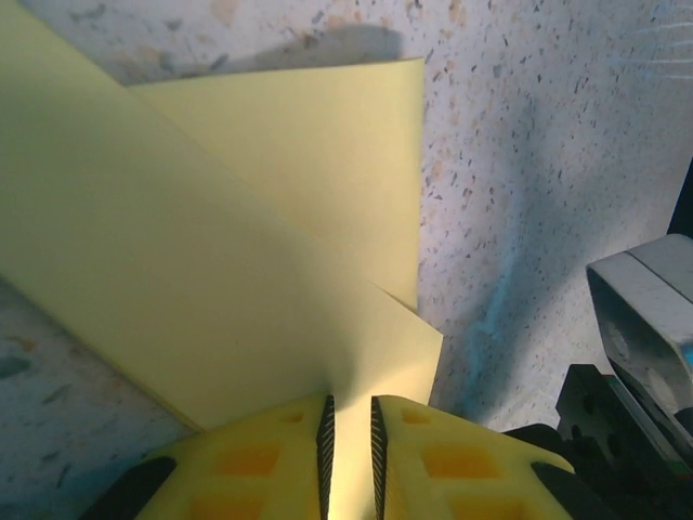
Q: Relative to where the hand is now, is the paper at (217,249) left or right? Reply in plain English.
A: My answer: left.
Q: how much up/down does the arm need to go, in the tool frame, to face the paper at (217,249) straight on
Reply in plain English.
A: The paper at (217,249) is 4.5 cm up.
